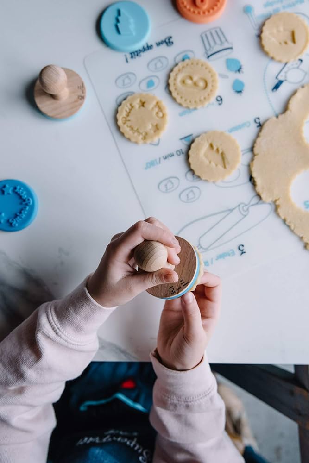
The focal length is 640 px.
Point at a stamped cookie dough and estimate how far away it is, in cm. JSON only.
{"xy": [142, 117], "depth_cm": 80.1}
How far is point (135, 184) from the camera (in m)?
0.795
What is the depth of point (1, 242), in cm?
79.3
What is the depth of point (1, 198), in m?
0.788
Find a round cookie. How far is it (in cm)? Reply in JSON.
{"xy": [214, 155], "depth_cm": 79.6}
